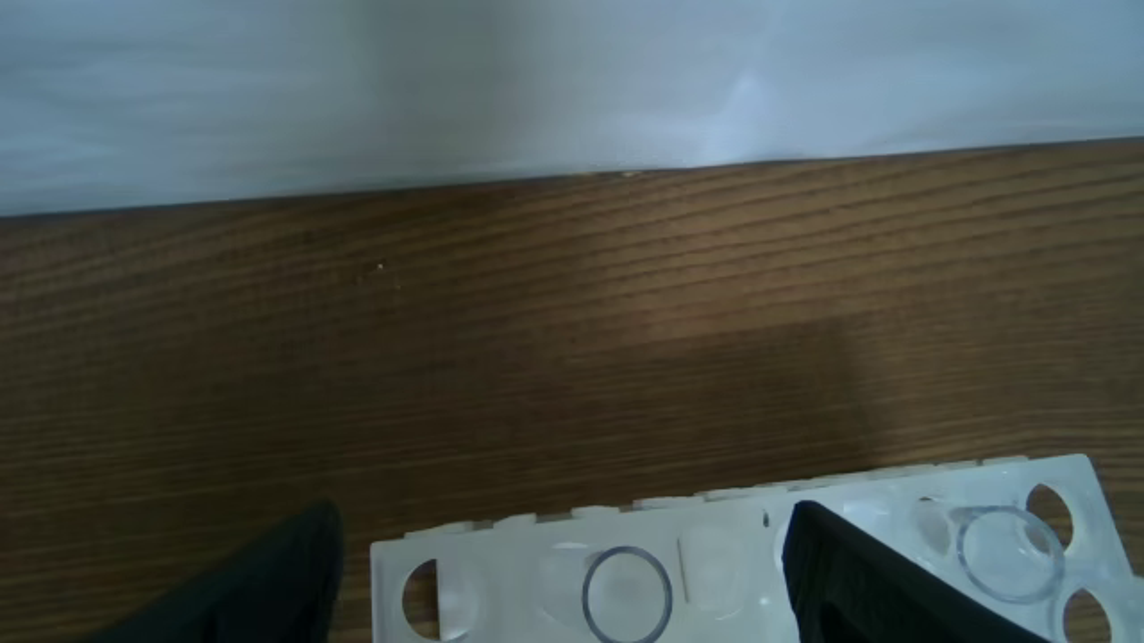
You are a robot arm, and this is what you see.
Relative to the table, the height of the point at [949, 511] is 0.088 m.
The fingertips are 0.134 m off the table.
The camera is 0.236 m above the table.
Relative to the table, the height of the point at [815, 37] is 0.072 m.
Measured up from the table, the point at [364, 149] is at 0.029 m.
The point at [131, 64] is 0.080 m above the table.
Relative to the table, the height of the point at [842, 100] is 0.040 m.
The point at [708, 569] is 0.087 m above the table.
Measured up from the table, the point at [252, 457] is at 0.000 m.
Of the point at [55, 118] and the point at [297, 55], the point at [55, 118] is lower.
